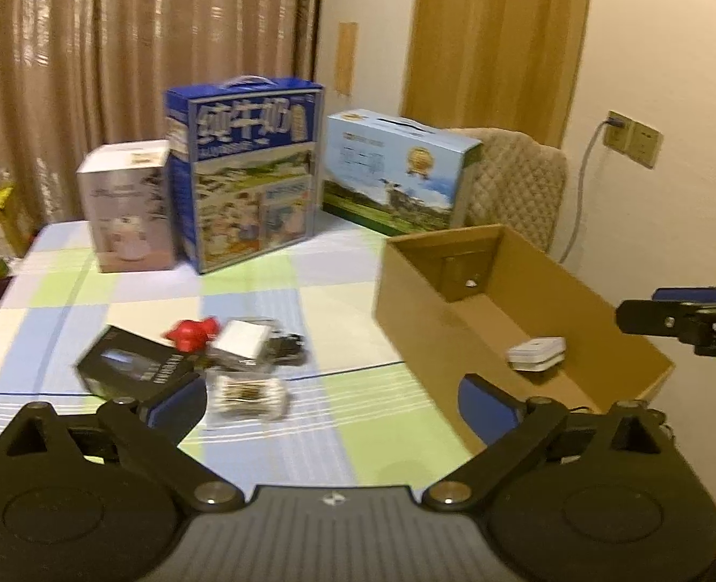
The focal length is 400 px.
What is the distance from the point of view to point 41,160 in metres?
1.163

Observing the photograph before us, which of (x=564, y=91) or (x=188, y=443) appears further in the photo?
(x=564, y=91)

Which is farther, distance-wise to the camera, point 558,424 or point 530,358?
point 530,358

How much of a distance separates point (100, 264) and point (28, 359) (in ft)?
0.674

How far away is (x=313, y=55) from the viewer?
51.90 inches

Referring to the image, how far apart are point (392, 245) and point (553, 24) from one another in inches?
30.41

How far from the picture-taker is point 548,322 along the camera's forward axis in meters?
0.527

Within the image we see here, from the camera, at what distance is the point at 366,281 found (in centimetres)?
63.7

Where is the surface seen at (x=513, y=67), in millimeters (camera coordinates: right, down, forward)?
(370, -514, 779)

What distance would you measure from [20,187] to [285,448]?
1.646 m

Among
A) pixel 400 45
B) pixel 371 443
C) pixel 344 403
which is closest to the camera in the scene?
pixel 371 443

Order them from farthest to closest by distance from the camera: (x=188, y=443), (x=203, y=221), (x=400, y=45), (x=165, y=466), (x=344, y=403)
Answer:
(x=400, y=45) > (x=203, y=221) > (x=344, y=403) > (x=188, y=443) > (x=165, y=466)

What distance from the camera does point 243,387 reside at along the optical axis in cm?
40.2

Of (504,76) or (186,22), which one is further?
(186,22)

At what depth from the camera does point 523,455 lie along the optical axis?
0.237ft

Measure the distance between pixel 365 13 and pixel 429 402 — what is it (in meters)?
0.941

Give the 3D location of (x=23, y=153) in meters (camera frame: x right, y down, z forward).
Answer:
(-1.342, -0.552, 1.125)

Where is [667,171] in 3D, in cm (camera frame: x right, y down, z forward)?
(68.8, -25.6, 65.9)

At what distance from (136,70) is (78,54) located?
24.6cm

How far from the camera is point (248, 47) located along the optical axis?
124.1cm

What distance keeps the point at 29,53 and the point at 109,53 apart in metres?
0.361

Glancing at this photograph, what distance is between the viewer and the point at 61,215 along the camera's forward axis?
133.5 cm

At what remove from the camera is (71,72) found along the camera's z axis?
1.030 metres
